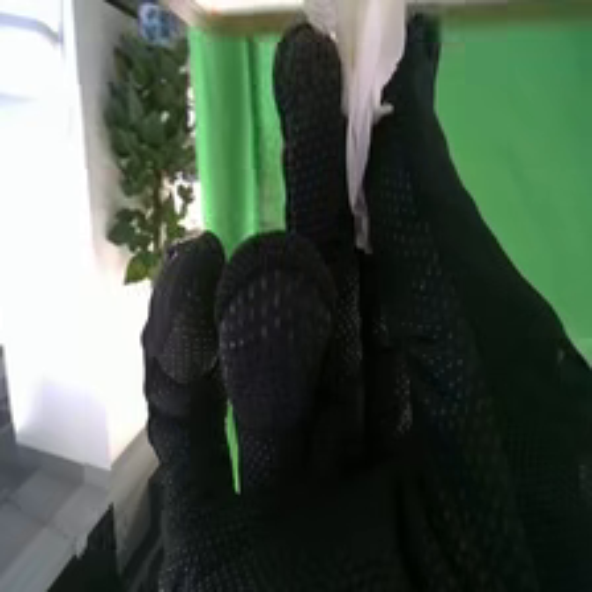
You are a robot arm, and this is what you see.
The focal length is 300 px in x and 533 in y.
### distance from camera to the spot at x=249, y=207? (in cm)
121.7 centimetres, roughly.

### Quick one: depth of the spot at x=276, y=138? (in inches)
About 46.0 inches from the camera.

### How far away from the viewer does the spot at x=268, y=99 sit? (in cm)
I'd say 115.2 centimetres.

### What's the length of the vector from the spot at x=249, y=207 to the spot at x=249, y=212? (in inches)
roughly 0.5 inches

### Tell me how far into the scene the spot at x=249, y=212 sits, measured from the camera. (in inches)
Roughly 48.0 inches.

